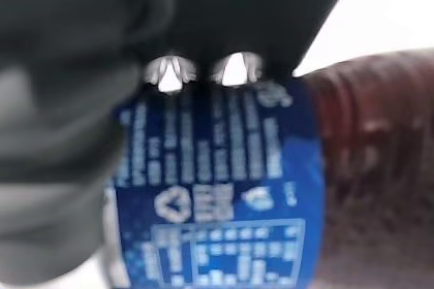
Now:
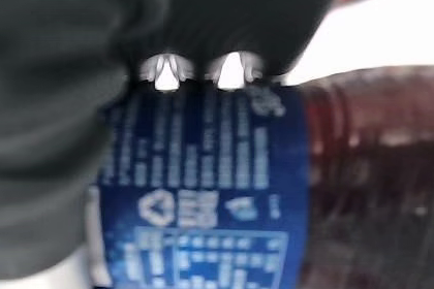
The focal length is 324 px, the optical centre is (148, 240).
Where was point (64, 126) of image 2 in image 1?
on the gripper
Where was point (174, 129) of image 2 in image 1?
moved
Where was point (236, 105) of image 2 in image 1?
on the gripper
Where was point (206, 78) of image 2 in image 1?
on the gripper
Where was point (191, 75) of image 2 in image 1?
on the gripper
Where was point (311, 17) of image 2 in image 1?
on the gripper
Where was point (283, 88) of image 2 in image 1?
on the gripper
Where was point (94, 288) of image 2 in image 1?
on the gripper
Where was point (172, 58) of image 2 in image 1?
on the gripper
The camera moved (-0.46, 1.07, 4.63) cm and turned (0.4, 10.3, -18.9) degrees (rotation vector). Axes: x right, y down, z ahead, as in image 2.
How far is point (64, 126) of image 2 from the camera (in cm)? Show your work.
In image 1: it moves with the camera, so can't triangulate
Depth: about 4.7 cm
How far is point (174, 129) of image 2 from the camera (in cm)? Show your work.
In image 1: it moved, so can't triangulate
Depth: about 7.2 cm
